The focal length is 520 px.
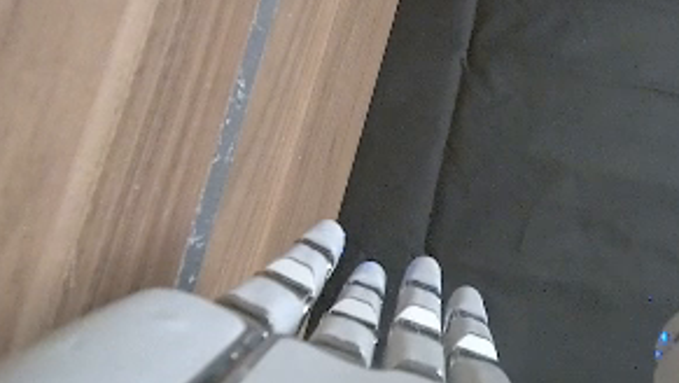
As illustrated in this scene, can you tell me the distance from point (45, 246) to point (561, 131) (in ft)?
1.428

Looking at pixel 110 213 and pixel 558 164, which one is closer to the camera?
pixel 110 213

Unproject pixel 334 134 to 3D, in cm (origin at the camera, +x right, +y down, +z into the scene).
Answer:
(0.0, -4.0, 42.2)

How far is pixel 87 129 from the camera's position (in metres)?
0.172

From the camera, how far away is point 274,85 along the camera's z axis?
0.288m

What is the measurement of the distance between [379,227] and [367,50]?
0.150 m

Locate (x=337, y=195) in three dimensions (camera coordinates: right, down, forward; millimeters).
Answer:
(2, 4, 476)

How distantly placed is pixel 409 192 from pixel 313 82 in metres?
0.188

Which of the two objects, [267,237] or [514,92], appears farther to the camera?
[514,92]

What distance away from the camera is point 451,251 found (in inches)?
19.15

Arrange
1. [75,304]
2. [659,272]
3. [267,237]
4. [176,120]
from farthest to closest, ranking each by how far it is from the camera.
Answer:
1. [659,272]
2. [267,237]
3. [176,120]
4. [75,304]

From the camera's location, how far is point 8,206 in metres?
0.153

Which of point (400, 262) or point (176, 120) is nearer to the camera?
point (176, 120)

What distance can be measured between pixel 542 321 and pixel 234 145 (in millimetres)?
337

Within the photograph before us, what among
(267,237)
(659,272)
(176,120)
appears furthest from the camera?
(659,272)

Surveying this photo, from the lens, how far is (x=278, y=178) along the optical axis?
33.0 centimetres

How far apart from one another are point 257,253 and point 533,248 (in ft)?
0.898

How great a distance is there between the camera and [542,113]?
0.486m

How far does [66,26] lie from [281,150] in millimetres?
170

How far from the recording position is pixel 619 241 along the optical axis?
1.488 ft

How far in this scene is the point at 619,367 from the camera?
438 millimetres

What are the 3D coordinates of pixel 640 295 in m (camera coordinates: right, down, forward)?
(0.288, 0.091, 0.443)

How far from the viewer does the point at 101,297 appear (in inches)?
7.66
